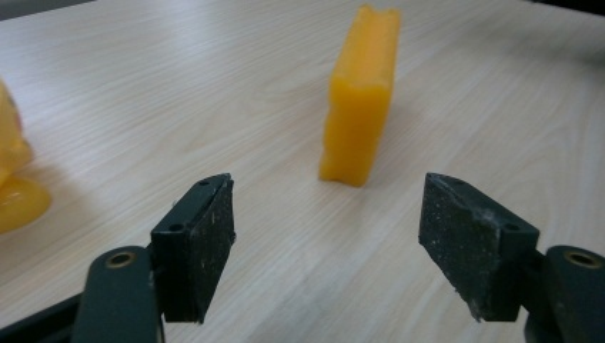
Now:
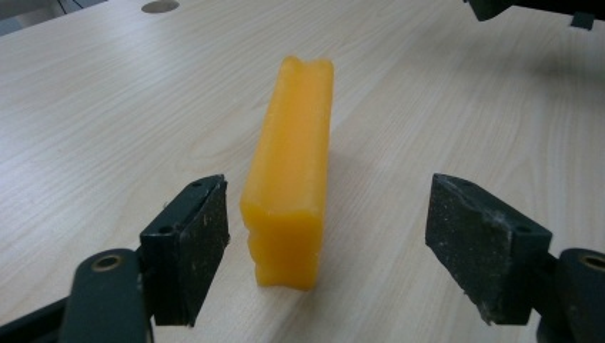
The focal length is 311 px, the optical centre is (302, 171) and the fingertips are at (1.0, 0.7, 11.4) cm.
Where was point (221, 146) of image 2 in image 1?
[290, 87]
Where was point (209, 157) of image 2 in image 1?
[279, 94]
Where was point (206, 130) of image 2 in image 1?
[275, 76]
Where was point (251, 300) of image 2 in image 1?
[312, 188]
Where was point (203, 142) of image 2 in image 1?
[273, 83]
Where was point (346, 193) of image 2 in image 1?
[395, 130]
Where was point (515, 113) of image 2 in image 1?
[560, 91]
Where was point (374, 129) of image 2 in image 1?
[424, 89]
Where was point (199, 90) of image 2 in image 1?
[265, 49]
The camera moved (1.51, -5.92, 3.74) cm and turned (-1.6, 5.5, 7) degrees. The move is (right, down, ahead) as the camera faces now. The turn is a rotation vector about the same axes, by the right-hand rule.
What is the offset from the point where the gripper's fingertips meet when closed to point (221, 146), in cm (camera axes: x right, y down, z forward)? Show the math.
In image 1: (290, 87)
Lens distortion: small
With the camera's turn undone = (290, 87) rotated by (1.6, -5.5, -7) degrees = (249, 81)
Parallax in y = 81 − 146 = -65 px
Pixels from centre = 81 − 171 = -90 px
Depth = (focal length × move down − pixels from centre × move ahead) ÷ parallax = (311 × (-5.92) − (-90) × 3.74) ÷ (-65) = (-1841.12 − (-336.6)) ÷ (-65) = -1504.52 ÷ (-65) = 23.1 cm
Right of the camera = (x − centre x) × depth ÷ focal length = (221 − 302) × 23.1 ÷ 311 = -6.0 cm
Down from the camera = (y − centre y) × depth ÷ focal length = (146 − 171) × 23.1 ÷ 311 = -1.9 cm
From the fingertips = (right, down, depth) − fingertips = (-6.0, -1.9, 23.1) − (1.0, 0.7, 11.4) = (-7.0, -2.6, 11.7) cm
Between the fingers? no
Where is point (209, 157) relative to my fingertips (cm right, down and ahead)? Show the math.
In image 1: (279, 94)
Lens distortion: small
With the camera's turn undone = (279, 94) rotated by (1.6, -5.5, -7) degrees = (238, 89)
Parallax in y = 89 − 157 = -68 px
Pixels from centre = 89 − 171 = -82 px
Depth = (focal length × move down − pixels from centre × move ahead) ÷ parallax = (311 × (-5.92) − (-82) × 3.74) ÷ (-68) = (-1841.12 − (-306.68)) ÷ (-68) = -1534.44 ÷ (-68) = 22.6 cm
Right of the camera = (x − centre x) × depth ÷ focal length = (209 − 302) × 22.6 ÷ 311 = -6.8 cm
Down from the camera = (y − centre y) × depth ÷ focal length = (157 − 171) × 22.6 ÷ 311 = -1.0 cm
From the fingertips = (right, down, depth) − fingertips = (-6.8, -1.0, 22.6) − (1.0, 0.7, 11.4) = (-7.8, -1.7, 11.2) cm
Between the fingers? no
